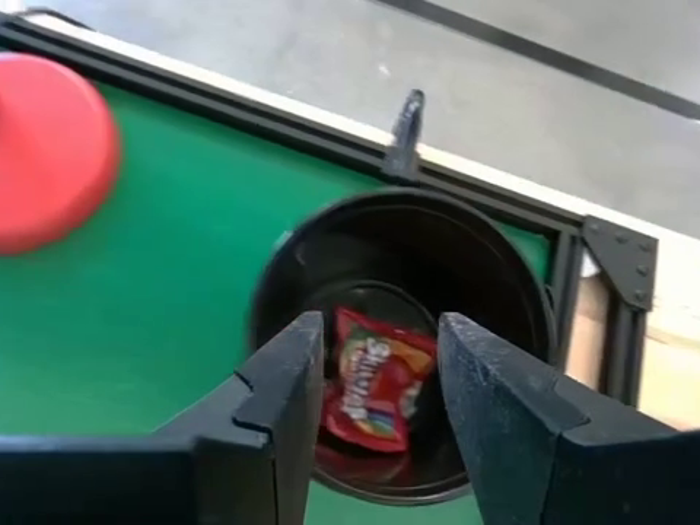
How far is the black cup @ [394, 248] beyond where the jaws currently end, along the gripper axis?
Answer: 187 mm
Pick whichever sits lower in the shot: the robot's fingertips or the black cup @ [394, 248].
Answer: the robot's fingertips
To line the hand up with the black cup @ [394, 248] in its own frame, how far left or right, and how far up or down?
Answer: right by 17 mm, then down by 43 mm
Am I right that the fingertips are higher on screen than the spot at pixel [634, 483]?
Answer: yes
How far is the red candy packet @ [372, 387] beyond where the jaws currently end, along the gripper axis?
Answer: 154 mm
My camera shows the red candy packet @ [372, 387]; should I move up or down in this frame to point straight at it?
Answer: down
